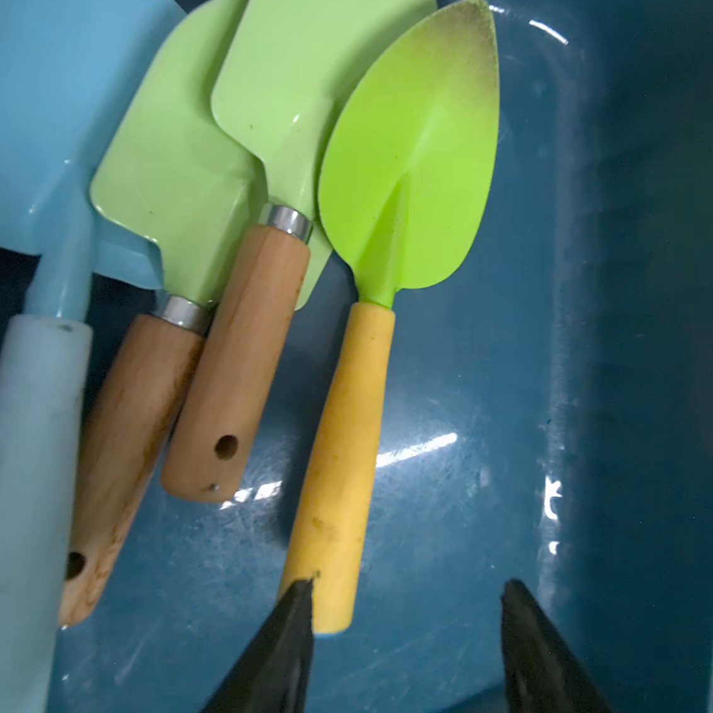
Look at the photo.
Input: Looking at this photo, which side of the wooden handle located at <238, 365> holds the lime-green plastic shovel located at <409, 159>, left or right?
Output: right
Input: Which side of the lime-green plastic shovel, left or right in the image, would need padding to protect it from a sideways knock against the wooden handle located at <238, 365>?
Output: left
